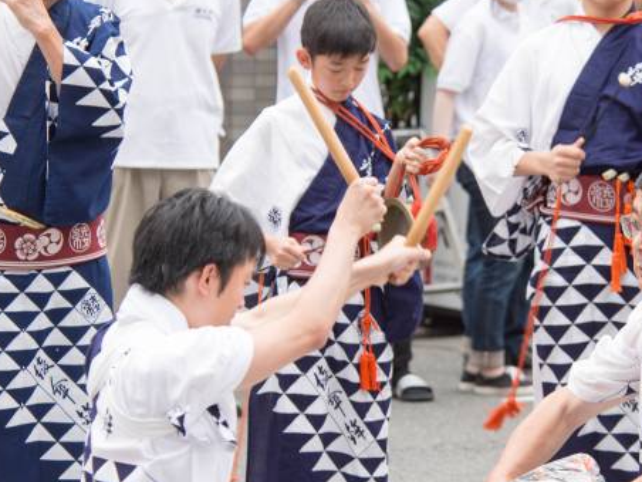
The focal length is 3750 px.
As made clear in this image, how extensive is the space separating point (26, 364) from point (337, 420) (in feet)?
3.01

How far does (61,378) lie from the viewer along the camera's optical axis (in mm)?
10092

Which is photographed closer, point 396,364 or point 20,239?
point 20,239

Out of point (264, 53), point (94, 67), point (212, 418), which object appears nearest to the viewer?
point (212, 418)

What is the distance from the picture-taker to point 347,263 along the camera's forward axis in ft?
24.6

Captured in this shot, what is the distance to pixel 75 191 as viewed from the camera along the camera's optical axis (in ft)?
32.4

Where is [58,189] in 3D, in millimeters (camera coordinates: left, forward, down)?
(683, 9832, -133)

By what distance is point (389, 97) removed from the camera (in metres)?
20.8

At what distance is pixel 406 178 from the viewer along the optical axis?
1038 cm

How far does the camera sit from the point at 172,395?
6990mm

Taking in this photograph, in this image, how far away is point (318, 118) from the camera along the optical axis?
8.96 m

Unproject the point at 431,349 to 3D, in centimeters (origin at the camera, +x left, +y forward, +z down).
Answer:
(-52, 1779, 51)

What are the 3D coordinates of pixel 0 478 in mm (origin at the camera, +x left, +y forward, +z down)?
(851, 10010, 631)

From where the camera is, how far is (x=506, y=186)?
35.9 feet

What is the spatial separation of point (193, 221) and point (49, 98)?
2693 mm

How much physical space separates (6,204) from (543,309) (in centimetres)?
177

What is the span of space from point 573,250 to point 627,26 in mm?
692

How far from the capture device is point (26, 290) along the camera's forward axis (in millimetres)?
9997

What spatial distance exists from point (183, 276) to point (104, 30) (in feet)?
9.33

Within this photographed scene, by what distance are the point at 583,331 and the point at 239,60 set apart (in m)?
9.07

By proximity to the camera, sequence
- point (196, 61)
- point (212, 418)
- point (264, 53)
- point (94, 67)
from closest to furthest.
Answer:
point (212, 418)
point (94, 67)
point (196, 61)
point (264, 53)

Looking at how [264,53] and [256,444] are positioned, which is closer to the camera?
[256,444]

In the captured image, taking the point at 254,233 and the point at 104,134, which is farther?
the point at 104,134
